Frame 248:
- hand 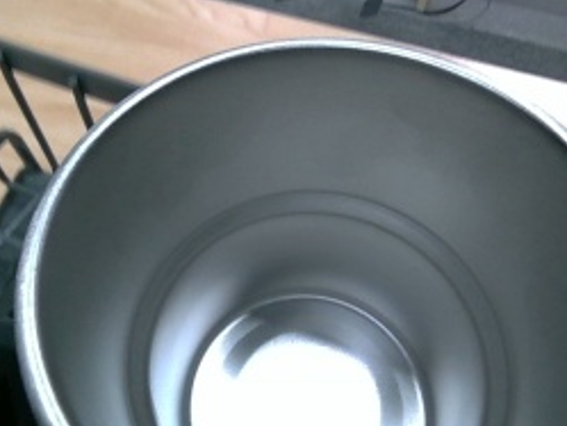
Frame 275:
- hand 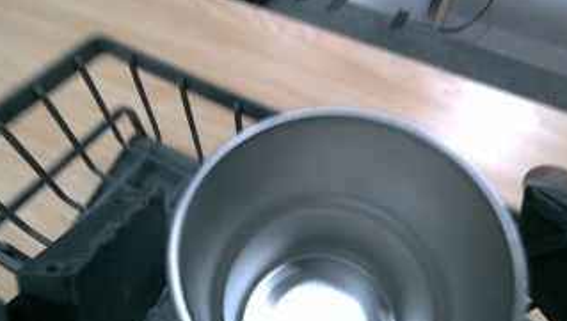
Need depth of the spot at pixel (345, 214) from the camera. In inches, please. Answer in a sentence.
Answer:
The distance between the camera and the spot at pixel (345, 214) comes out to 4.7 in.
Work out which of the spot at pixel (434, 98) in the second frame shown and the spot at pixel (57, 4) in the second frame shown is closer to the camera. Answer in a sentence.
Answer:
Of the spot at pixel (434, 98) in the second frame shown and the spot at pixel (57, 4) in the second frame shown, nearest the camera position is the spot at pixel (434, 98) in the second frame shown.
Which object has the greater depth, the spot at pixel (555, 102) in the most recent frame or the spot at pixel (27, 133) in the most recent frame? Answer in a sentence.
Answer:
Between the spot at pixel (555, 102) in the most recent frame and the spot at pixel (27, 133) in the most recent frame, the more distant from the lens is the spot at pixel (555, 102) in the most recent frame.
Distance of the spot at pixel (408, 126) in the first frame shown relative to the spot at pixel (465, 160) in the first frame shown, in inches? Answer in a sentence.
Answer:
As the crow flies, the spot at pixel (465, 160) in the first frame shown to the spot at pixel (408, 126) in the first frame shown is 0.4 in.
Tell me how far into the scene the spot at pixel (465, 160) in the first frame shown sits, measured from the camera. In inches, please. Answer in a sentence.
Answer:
The range from the camera to the spot at pixel (465, 160) in the first frame shown is 2.9 in.
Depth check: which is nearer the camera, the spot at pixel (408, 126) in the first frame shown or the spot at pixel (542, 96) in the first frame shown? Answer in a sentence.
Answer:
In the depth comparison of the spot at pixel (408, 126) in the first frame shown and the spot at pixel (542, 96) in the first frame shown, the closer one is the spot at pixel (408, 126) in the first frame shown.
